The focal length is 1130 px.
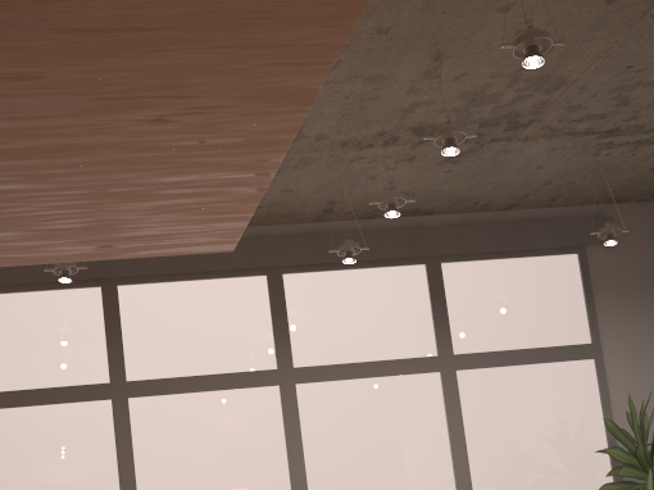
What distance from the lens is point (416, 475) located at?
685 cm

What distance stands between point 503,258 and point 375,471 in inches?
63.6

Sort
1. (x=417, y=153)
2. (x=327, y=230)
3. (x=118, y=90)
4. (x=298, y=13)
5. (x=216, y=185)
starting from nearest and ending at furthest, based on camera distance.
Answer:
(x=298, y=13) → (x=118, y=90) → (x=216, y=185) → (x=417, y=153) → (x=327, y=230)

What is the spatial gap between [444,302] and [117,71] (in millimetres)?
4598

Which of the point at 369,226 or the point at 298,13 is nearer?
the point at 298,13

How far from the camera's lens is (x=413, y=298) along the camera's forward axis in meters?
7.17

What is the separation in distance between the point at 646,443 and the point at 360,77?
302 cm

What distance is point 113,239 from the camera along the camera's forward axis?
4.22 meters

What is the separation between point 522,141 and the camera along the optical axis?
6234mm

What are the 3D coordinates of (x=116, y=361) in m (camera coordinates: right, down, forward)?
(-1.25, 0.68, 6.62)

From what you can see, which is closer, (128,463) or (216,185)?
(216,185)

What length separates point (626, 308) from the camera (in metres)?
7.49

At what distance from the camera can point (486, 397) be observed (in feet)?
23.3

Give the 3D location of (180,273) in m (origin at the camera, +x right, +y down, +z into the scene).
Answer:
(-0.89, 0.17, 6.86)

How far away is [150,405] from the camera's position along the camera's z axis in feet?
21.6

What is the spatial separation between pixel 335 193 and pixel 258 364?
1126mm

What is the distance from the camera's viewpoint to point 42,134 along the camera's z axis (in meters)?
3.16

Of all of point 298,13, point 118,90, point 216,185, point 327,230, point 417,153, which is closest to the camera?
point 298,13

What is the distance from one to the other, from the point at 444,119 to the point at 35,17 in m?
3.45

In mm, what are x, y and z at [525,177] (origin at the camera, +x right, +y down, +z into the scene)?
(1145, -379, 6860)

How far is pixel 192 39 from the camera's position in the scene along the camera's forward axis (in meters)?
2.75

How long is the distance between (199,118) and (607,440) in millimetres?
4769

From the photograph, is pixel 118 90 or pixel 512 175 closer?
pixel 118 90
